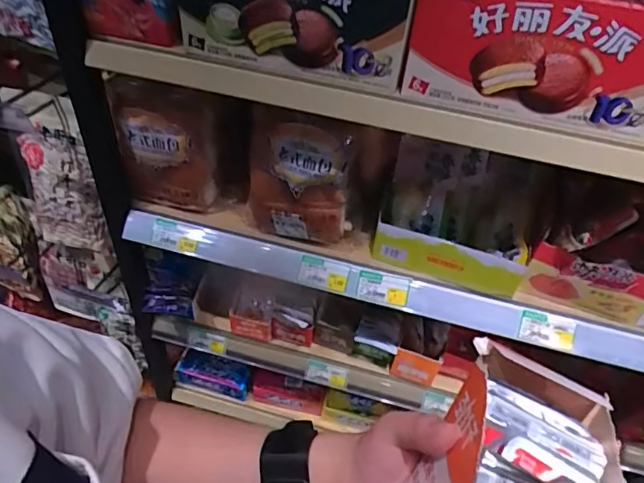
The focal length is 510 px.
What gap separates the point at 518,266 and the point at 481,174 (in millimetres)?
155

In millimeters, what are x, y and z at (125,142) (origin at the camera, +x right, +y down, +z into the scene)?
(-266, -134, 696)

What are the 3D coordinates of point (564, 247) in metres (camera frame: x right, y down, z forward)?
(0.289, 0.007, 0.613)

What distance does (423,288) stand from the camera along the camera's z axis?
69.0 cm

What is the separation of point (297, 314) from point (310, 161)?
0.944 feet

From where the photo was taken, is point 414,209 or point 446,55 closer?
point 446,55

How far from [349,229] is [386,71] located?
275 millimetres

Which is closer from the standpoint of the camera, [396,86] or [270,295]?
[396,86]

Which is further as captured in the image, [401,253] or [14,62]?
[14,62]

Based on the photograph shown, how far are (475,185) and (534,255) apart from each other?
0.466 ft

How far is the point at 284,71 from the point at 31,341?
0.374 m

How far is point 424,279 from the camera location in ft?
2.275

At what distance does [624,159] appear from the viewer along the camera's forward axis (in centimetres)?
48.5

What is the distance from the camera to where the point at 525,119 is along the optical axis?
0.509m

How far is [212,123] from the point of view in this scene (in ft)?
2.493

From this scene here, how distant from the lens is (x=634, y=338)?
2.160 feet

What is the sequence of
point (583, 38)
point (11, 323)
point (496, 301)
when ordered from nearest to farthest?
point (11, 323), point (583, 38), point (496, 301)

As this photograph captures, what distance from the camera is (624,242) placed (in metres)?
0.634

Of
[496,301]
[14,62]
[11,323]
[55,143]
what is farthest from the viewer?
[14,62]

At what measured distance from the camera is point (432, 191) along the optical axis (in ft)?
2.293

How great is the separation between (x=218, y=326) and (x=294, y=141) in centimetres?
44.4

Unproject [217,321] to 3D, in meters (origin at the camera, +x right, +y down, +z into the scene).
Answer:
(-0.191, 0.146, 0.938)

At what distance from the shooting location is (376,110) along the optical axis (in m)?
0.526
